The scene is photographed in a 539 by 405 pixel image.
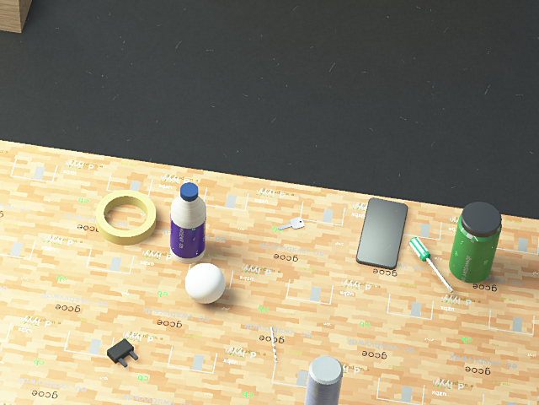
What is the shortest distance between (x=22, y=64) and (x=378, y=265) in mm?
1477

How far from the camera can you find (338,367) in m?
2.71

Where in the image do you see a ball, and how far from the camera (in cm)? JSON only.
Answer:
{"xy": [205, 283], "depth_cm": 288.7}

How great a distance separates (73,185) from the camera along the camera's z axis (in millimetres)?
3079

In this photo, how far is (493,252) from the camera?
2.94 metres

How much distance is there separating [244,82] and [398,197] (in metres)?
0.49

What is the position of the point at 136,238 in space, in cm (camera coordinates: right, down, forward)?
(-22.6, 6.1, 299.4)

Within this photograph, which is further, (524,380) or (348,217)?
(348,217)

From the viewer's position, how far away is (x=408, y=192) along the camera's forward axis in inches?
157.40

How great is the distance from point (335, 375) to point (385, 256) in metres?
0.37

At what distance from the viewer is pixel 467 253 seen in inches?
115.26

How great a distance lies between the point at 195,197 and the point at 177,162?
1.15 meters

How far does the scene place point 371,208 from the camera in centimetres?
307.2

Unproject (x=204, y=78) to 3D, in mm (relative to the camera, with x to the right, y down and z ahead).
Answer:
(-155, -293, 4183)

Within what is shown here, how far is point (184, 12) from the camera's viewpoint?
14.169 feet

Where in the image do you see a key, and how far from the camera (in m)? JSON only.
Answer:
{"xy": [293, 224], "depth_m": 3.048}

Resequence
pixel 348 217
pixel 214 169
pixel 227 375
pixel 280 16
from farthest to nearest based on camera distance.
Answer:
pixel 280 16, pixel 214 169, pixel 348 217, pixel 227 375

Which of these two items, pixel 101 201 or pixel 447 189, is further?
pixel 447 189

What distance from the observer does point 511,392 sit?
285.8 centimetres
